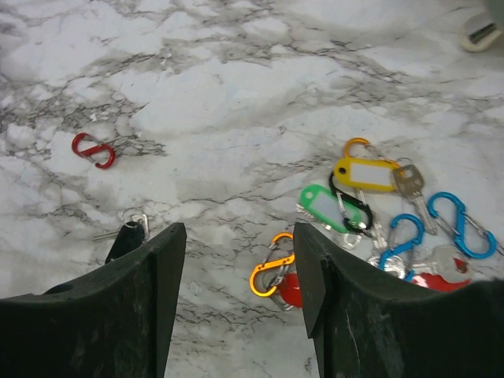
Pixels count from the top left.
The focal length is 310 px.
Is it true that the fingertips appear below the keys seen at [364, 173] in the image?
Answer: Yes.
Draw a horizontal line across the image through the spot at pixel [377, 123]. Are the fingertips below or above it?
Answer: Below.
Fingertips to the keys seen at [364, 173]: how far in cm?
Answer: 11.9 centimetres.
